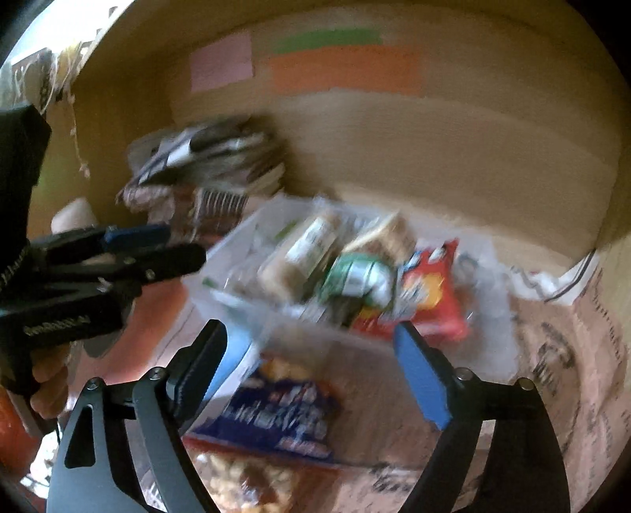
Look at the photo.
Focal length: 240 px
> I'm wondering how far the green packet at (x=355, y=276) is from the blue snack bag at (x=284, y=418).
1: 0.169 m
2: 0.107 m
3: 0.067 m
2: 0.107 m
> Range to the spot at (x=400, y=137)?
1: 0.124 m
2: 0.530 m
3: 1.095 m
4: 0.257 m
4: 0.257 m
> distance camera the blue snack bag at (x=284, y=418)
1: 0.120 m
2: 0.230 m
1: 0.120 m
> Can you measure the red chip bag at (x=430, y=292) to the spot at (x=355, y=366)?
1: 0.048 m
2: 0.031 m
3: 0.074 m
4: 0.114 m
3: 0.074 m
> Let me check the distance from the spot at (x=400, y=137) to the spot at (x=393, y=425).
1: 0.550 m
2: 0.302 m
2: 0.302 m
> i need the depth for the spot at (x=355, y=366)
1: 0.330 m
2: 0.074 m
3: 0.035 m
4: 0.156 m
4: 0.156 m
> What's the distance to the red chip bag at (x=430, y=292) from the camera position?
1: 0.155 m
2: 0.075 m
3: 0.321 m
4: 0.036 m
1: 0.155 m
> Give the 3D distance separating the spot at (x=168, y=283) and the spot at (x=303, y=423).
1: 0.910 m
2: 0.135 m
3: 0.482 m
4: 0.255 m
4: 0.255 m
